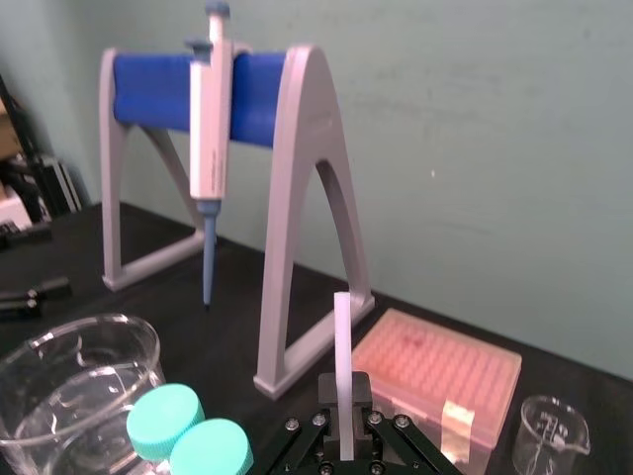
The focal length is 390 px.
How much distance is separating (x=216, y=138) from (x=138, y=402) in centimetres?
19.8

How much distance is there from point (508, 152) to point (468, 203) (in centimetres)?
10.2

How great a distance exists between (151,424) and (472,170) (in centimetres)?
57.5

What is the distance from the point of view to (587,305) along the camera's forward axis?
60.0cm

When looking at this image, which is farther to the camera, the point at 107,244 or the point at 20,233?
the point at 107,244

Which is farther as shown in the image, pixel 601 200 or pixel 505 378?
pixel 601 200

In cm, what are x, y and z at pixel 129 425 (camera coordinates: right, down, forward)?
(-8.9, 8.5, 18.0)

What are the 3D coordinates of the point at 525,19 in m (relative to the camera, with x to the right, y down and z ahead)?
(0.263, -0.288, 0.495)

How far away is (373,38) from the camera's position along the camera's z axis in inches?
24.21

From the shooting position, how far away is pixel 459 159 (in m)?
0.619

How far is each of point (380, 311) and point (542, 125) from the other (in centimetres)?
35.3

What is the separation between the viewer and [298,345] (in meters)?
0.374

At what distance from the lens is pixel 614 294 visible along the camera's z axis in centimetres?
57.2

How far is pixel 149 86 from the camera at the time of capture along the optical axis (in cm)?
38.6

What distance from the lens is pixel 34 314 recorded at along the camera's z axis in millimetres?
311

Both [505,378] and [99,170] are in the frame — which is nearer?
[505,378]

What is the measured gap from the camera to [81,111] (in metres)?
1.253

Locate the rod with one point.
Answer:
[341,356]
